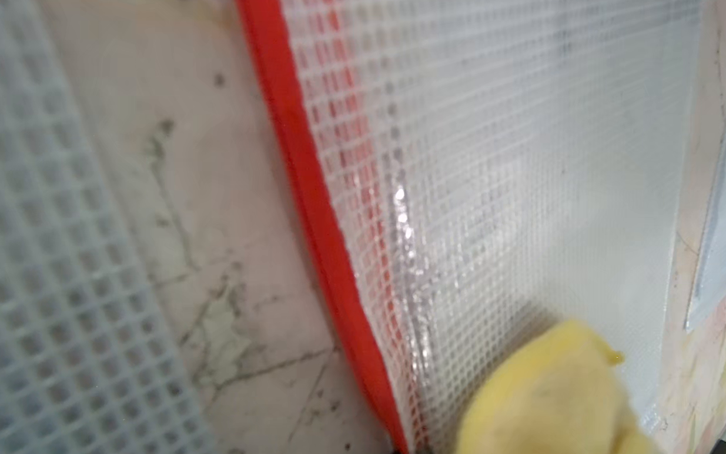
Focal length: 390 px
So how far away from us is the point at (674, 247) in this picture?
(a) 163 millimeters (b) 275 millimeters
(a)
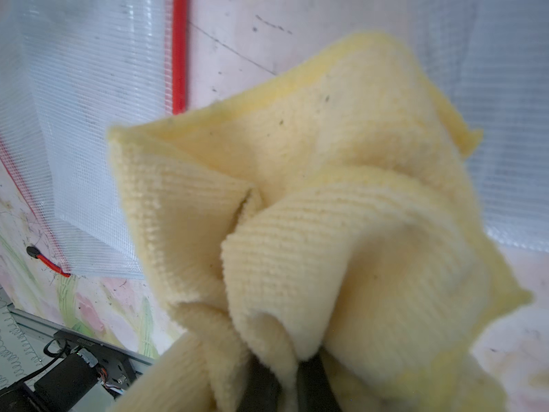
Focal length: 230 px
So how far away from us is the point at (97, 71) in this picture?
(a) 179 millimeters (b) 79 millimeters (c) 119 millimeters
(a)
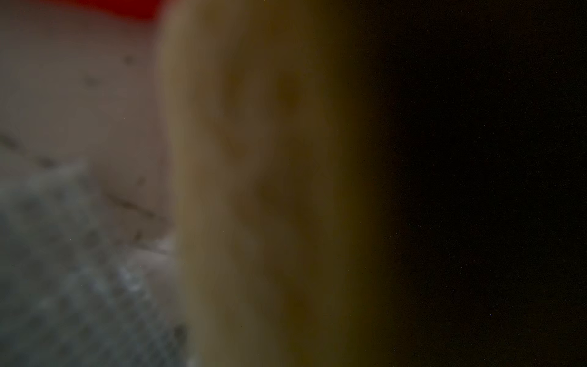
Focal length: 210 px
So how far away from us is the point at (304, 326) in this picture?
(a) 44 millimeters (b) 24 millimeters (c) 13 millimeters
(a)
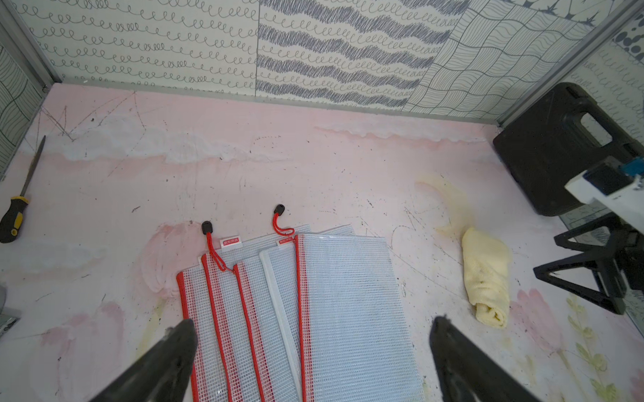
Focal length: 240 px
So how far away from us is the point at (92, 5) in this picture?
(a) 1339 millimeters (b) 370 millimeters (c) 704 millimeters
(b)
